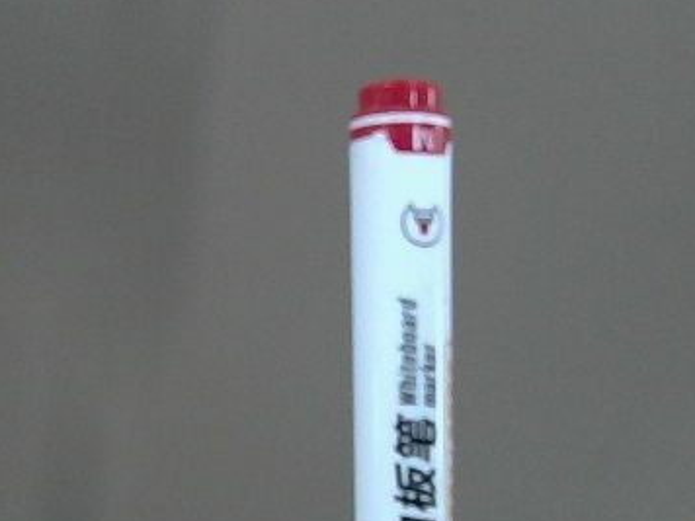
The spot at pixel (223,397) appears at a camera distance of 28.6 centimeters.
The spot at pixel (12,328) and the spot at pixel (688,516) are 22.7 centimeters apart.
A string stretched from the spot at pixel (348,381) to the spot at pixel (223,397) would measure 4.0 centimeters.
The 3D distance between the spot at pixel (420,110) and the spot at pixel (512,94) comes to 16.8 centimeters.
Relative to the camera, the spot at pixel (289,420) sits at a depth of 28.7 centimeters.
